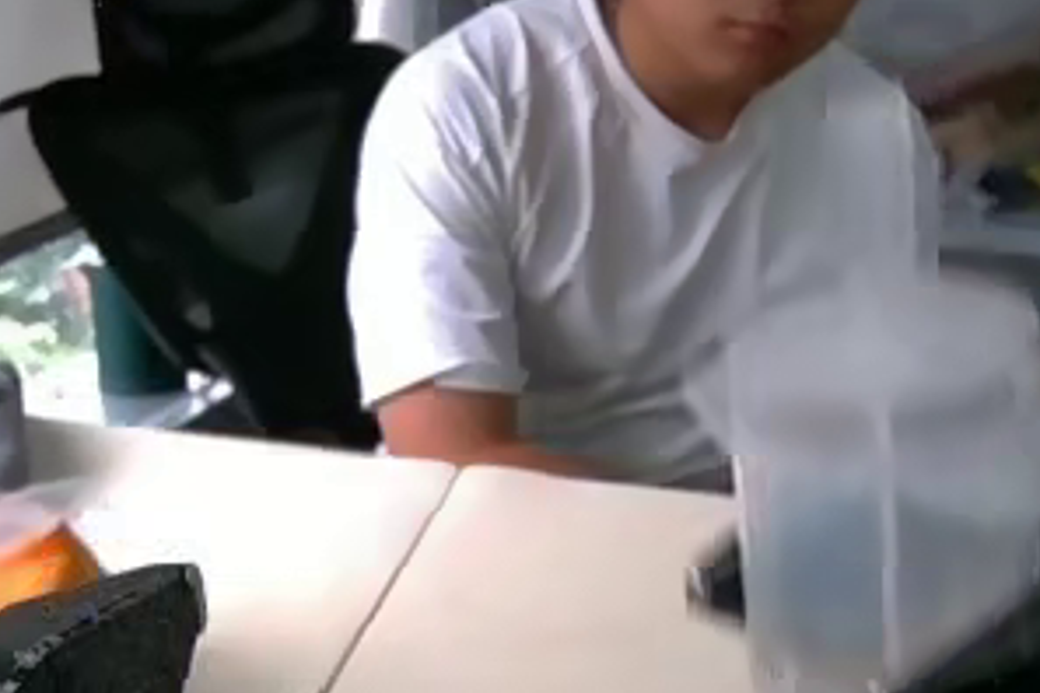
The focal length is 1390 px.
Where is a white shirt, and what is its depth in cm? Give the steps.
Position in the image: (558, 250)
Endpoints: (365, 153), (820, 282)
Apparent size = √((820 − 365)² + (282 − 153)²) = 473 px
Real size ≈ 35.6 cm
Depth = focal length × real size ÷ apparent size = 1390 × 35.6 ÷ 473 = 104.6 cm
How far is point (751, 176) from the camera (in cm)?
101.7
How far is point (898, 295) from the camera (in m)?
0.179
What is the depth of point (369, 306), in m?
0.982
